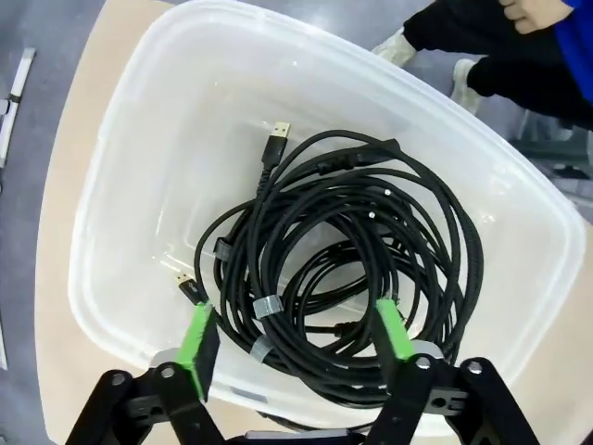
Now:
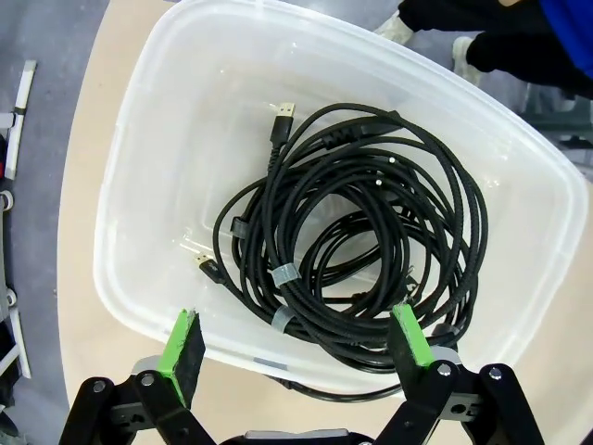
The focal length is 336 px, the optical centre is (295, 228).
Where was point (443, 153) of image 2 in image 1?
[440, 189]
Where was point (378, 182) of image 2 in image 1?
[371, 214]
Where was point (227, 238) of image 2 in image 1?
[209, 259]
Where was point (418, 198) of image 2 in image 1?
[410, 232]
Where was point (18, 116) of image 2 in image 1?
[13, 104]
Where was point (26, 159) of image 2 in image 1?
[17, 149]
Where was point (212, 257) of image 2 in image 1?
[193, 277]
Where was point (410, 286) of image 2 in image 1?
hidden
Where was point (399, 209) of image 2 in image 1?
[390, 241]
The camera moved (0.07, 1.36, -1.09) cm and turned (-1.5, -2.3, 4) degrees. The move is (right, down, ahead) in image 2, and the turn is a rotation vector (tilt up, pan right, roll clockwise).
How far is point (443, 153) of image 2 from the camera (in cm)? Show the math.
In image 1: (440, 189)
Lens distortion: too large to triangulate
Estimated depth ≈ 20.6 cm
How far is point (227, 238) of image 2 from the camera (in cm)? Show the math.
In image 1: (209, 259)
Lens distortion: small
With the camera's turn undone = (209, 259) rotated by (1.5, 2.3, -4) degrees = (225, 255)
Shift in y = 255 − 238 = 17 px
Pixels from centre = 255 − 228 = 27 px
Depth = (focal length × move down − pixels from centre × move ahead) ÷ shift = (336 × 1.36 − 27 × (-1.09)) ÷ 17 = (456.96 − (-29.43)) ÷ 17 = 486.39 ÷ 17 = 28.6 cm
